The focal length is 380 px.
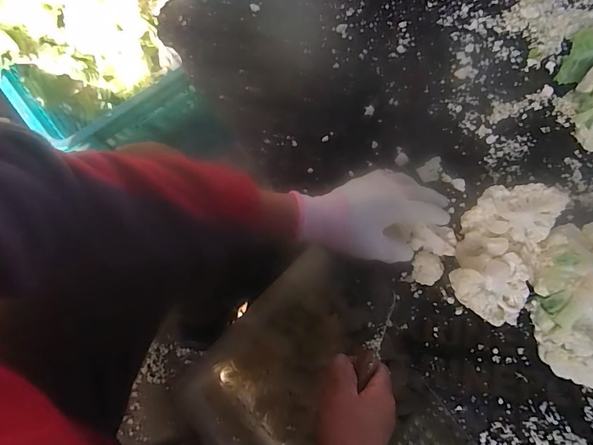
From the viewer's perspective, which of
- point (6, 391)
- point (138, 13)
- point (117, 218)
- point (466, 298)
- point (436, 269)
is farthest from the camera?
point (138, 13)

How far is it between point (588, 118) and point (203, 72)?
0.49 meters

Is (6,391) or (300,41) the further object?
(300,41)

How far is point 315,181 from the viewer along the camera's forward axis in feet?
1.58

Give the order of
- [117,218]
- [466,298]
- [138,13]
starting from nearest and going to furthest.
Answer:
[117,218], [466,298], [138,13]

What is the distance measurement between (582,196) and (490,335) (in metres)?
0.21

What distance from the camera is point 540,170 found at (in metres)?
0.46

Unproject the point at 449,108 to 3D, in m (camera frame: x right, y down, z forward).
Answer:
(0.204, -0.151, 0.487)

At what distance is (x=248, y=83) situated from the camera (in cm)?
52.0

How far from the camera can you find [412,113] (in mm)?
491

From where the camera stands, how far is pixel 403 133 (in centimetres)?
48.3

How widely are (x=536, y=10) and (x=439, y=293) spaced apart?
0.43m

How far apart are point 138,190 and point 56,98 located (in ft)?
1.91

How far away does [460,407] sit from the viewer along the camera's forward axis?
414 millimetres

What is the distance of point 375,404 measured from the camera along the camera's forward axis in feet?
1.06

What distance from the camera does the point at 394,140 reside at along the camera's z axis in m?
0.48

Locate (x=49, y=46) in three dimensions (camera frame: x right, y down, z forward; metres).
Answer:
(-0.422, -0.304, 0.694)

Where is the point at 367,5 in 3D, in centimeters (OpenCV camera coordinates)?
(10.3, -31.2, 53.8)

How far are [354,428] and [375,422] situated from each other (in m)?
0.02

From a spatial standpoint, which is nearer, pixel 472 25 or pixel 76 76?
pixel 472 25

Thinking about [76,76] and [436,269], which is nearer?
[436,269]

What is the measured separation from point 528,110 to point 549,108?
0.093ft

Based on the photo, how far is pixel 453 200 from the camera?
0.46 meters
